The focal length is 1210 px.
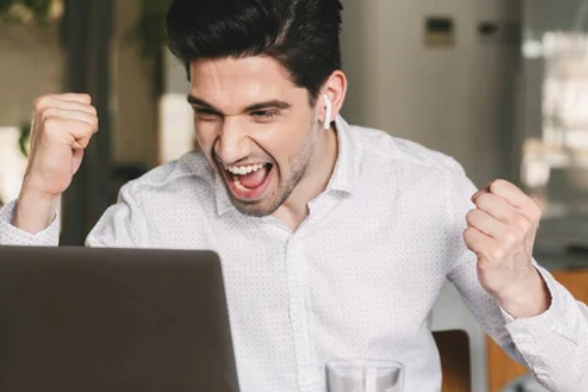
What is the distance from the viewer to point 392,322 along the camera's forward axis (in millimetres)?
1848

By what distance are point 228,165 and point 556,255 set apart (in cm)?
220

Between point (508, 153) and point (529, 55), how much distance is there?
1.57 ft

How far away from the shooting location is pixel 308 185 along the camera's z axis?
1.91 m

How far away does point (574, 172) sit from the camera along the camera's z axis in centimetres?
356

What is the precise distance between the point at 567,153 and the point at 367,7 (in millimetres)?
914

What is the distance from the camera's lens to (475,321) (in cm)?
199

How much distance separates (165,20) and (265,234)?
361mm

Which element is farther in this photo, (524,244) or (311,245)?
(311,245)

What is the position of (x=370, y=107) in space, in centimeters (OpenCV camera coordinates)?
(26, -30, 408)

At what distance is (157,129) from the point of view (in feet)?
15.1

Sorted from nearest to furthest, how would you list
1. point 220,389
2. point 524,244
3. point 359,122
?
point 220,389 < point 524,244 < point 359,122

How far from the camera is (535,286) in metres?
1.63

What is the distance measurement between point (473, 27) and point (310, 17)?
2.39 m

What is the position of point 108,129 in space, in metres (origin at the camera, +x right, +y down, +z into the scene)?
(-0.70, -0.25, 4.54)

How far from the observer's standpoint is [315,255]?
1863 mm

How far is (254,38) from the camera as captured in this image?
1.78m

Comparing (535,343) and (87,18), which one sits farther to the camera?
(87,18)

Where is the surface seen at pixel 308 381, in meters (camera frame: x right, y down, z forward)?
(0.02, 0.28, 1.81)

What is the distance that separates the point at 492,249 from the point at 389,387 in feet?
1.43

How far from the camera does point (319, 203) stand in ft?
6.15

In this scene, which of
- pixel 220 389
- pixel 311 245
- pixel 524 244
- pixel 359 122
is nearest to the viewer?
pixel 220 389

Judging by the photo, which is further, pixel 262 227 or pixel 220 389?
pixel 262 227
